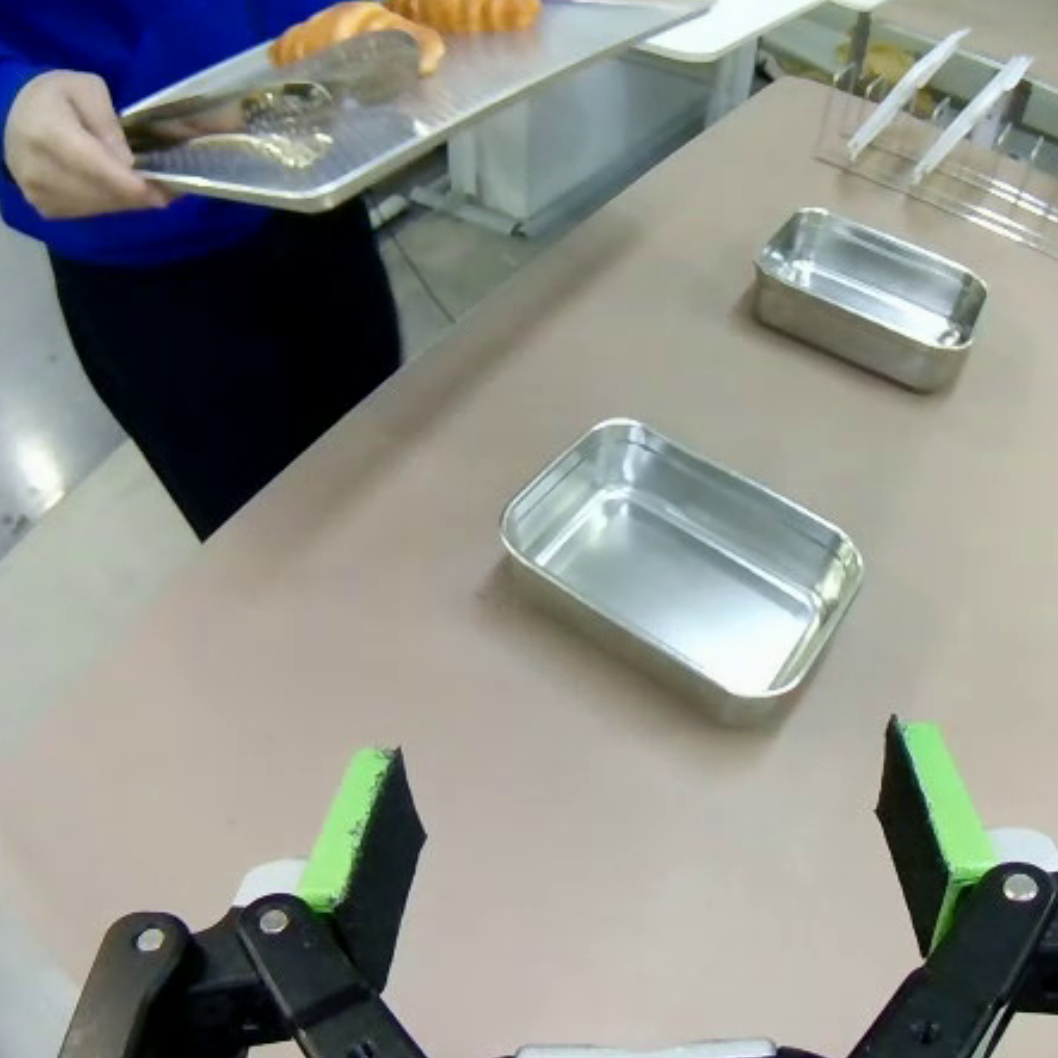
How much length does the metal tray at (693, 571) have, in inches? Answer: Around 7.6 inches.
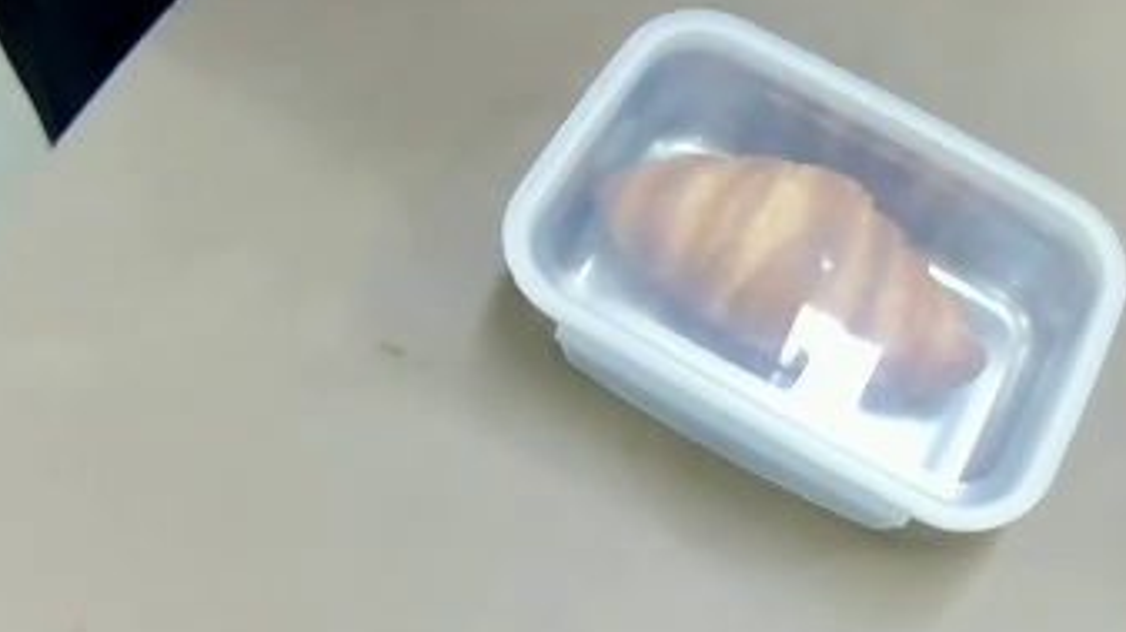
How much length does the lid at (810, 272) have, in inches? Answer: Around 7.7 inches.
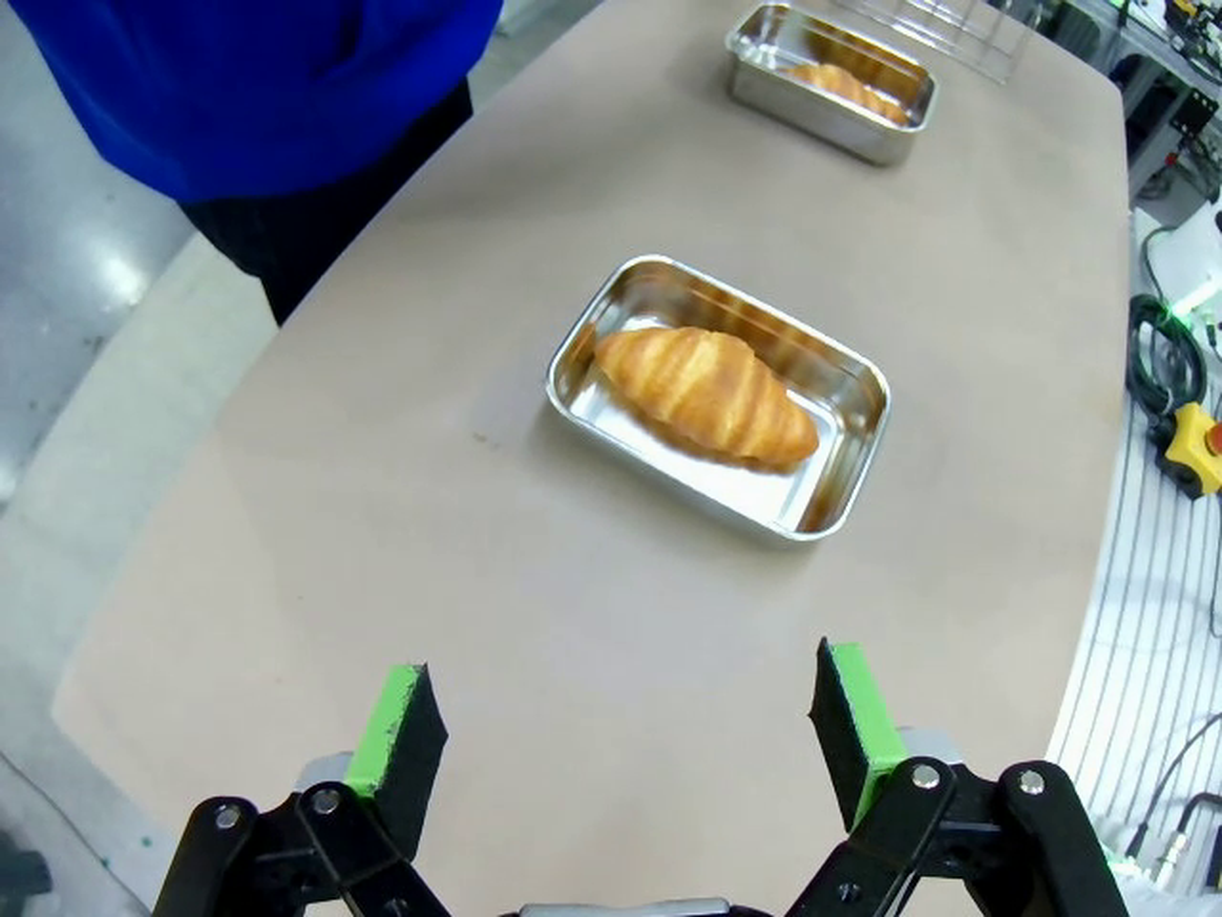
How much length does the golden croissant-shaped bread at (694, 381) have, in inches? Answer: Around 5.7 inches.
